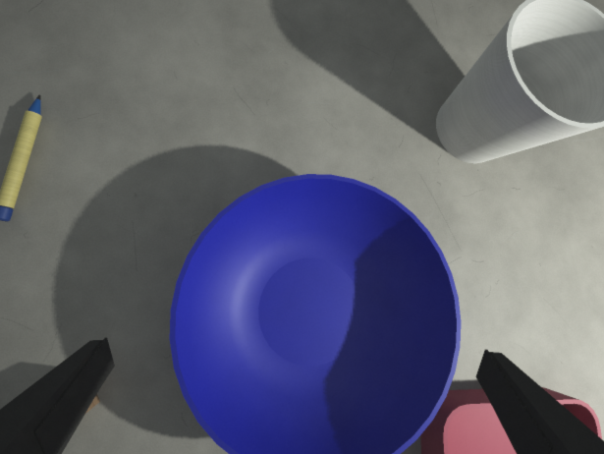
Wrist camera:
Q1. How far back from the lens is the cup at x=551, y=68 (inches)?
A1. 9.8 in

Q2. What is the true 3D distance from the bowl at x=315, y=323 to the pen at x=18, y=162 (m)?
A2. 0.230 m

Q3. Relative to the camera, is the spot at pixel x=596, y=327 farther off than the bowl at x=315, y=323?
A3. yes

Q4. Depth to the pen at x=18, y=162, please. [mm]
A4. 218 mm

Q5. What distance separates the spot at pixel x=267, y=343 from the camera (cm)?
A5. 23.1 cm

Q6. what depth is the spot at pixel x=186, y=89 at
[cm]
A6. 25.5 cm

